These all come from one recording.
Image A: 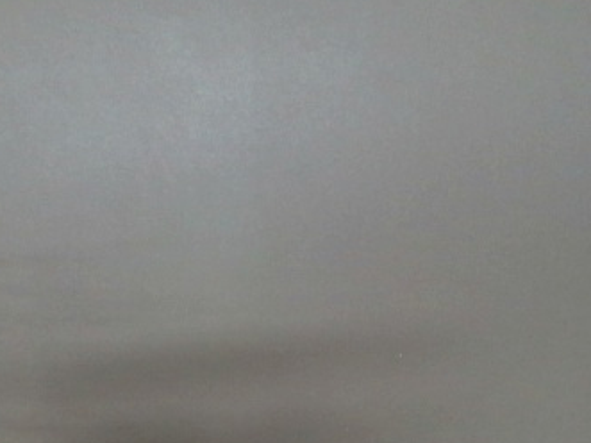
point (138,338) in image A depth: 512 millimeters
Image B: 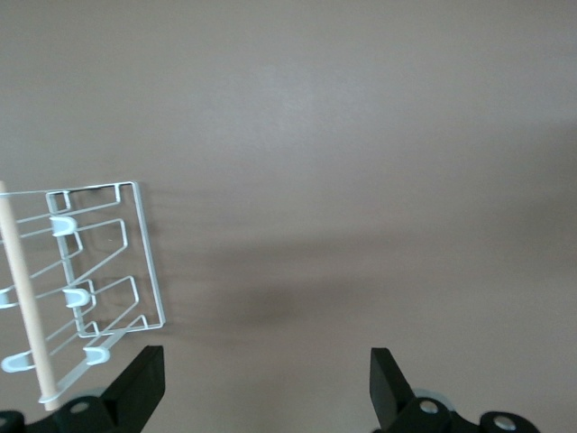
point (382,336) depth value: 546 millimeters
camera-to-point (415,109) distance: 491 millimeters
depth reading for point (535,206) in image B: 512 millimeters
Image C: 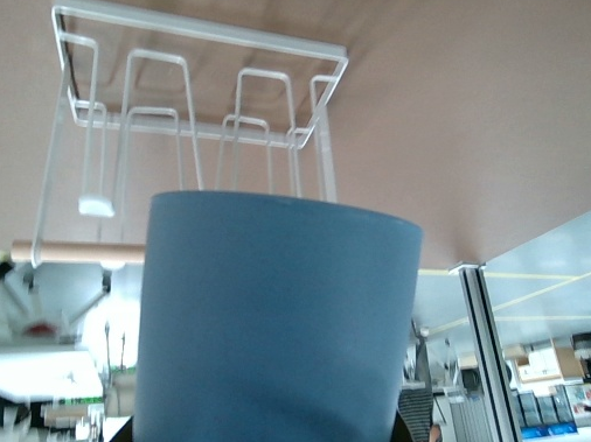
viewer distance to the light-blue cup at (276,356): 93 millimeters
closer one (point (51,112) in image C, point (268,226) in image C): point (268,226) in image C
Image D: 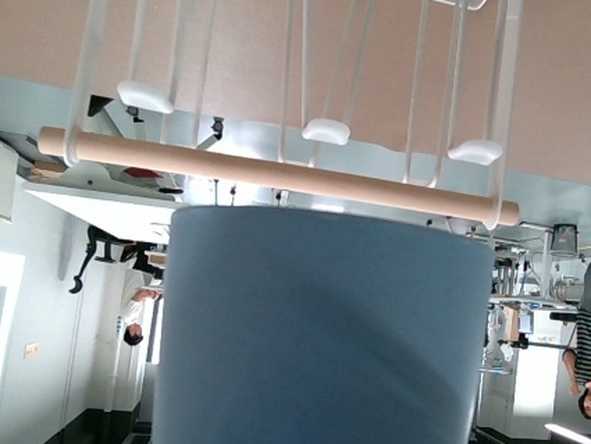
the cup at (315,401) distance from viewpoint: 91 millimeters
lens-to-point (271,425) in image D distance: 92 millimeters
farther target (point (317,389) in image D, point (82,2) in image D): point (82,2) in image D
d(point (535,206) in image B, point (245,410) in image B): 552 millimeters
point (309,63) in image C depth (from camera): 397 millimeters
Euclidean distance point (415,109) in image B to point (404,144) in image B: 51 millimeters
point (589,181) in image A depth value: 551 millimeters
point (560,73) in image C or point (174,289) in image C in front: point (174,289) in image C
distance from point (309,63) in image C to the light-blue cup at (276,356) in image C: 346 millimeters
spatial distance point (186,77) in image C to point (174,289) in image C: 330 millimeters
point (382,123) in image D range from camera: 673 millimeters
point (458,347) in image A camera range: 544 millimeters
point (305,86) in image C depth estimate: 423 millimeters
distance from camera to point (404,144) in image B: 499 millimeters
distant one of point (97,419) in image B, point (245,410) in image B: point (245,410) in image B
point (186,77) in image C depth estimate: 391 millimeters
